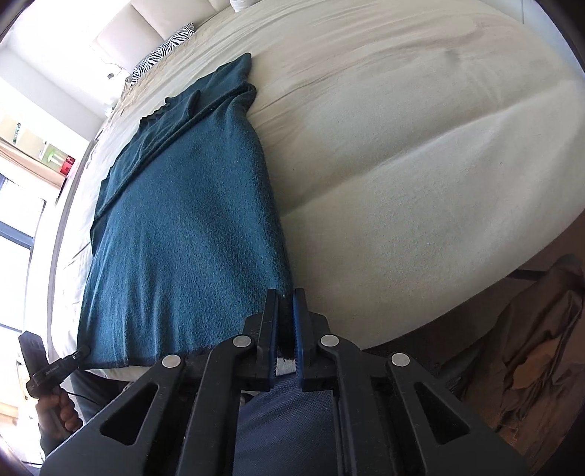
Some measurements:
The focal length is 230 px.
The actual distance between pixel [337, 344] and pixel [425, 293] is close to 8.5 centimeters.
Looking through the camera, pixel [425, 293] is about 12.6 centimeters away.
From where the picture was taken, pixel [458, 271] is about 11.9 centimeters away.
